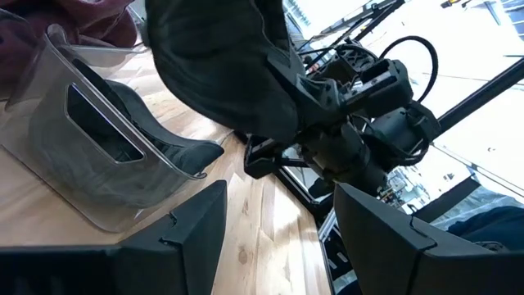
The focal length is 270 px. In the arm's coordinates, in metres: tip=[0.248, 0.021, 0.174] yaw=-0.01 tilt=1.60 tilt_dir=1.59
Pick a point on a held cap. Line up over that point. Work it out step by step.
Held cap: at (221, 66)
Where the gripper would land: below the image
Error right in the image ≈ -0.067 m
Error up in the image ≈ 0.117 m
Image right, in the arm's axes = (cos(yaw), sin(yaw)) = (cos(-0.01), sin(-0.01)) = (1.000, -0.010)
Image up, in the arm's axes = (-sin(yaw), cos(yaw)) = (0.010, 1.000)
Move = error right × image right + error up × image up = -0.067 × (1.000, -0.010) + 0.117 × (0.010, 1.000) = (-0.066, 0.118) m
Target = tip + move = (0.248, 0.021) + (-0.066, 0.118) = (0.182, 0.139) m
Distance to move = √((-0.066)² + 0.118²) = 0.135 m
Lined up before moving (within 0.02 m)? 0.135 ≥ 0.02, so no
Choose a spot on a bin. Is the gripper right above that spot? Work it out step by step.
Bin: at (90, 156)
Where the gripper would land: below the image
Error right in the image ≈ -0.089 m
Error up in the image ≈ 0.107 m
Image right, in the arm's axes = (cos(yaw), sin(yaw)) = (cos(-0.01), sin(-0.01)) = (1.000, -0.010)
Image up, in the arm's axes = (-sin(yaw), cos(yaw)) = (0.010, 1.000)
Move = error right × image right + error up × image up = -0.089 × (1.000, -0.010) + 0.107 × (0.010, 1.000) = (-0.088, 0.108) m
Target = tip + move = (0.248, 0.021) + (-0.088, 0.108) = (0.160, 0.129) m
Distance to move = √((-0.088)² + 0.108²) = 0.139 m
Lined up (within 0.02 m)? 0.139 ≥ 0.02, so no
